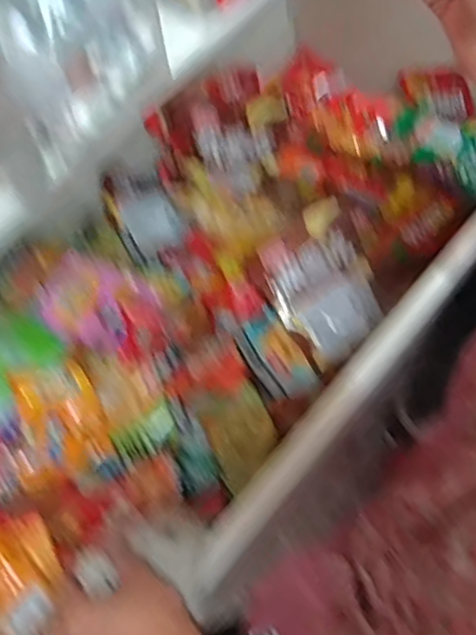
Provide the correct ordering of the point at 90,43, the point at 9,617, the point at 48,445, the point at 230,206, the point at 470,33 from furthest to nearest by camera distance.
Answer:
the point at 230,206
the point at 48,445
the point at 9,617
the point at 90,43
the point at 470,33

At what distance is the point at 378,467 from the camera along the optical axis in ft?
3.359

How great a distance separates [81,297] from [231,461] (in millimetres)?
348

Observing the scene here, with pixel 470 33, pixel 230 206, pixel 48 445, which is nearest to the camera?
pixel 470 33

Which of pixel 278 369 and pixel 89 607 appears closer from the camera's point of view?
pixel 89 607

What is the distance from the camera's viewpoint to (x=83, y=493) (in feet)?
2.861

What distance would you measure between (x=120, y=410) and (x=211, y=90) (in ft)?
1.774

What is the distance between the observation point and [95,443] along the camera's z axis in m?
0.914

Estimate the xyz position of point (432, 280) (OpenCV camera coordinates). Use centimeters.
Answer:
(18.7, -3.6, 53.9)

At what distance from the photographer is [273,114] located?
0.928 m

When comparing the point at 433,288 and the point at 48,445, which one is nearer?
the point at 433,288

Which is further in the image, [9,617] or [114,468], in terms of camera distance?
[114,468]

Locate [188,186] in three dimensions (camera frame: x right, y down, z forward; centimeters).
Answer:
(-8.1, -22.8, 102.1)

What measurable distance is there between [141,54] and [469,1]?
0.248 m

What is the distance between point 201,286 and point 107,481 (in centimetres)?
33.5

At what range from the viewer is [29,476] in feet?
2.782

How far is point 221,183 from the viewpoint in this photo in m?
0.967

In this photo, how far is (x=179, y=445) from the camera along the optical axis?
0.926 meters

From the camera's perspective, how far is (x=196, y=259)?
105.0 centimetres

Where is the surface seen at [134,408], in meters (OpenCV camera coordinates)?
(-0.151, 0.136, 0.938)

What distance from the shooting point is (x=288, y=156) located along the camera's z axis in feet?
3.165

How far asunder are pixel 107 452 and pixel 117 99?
593 mm

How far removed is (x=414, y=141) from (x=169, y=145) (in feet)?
1.385
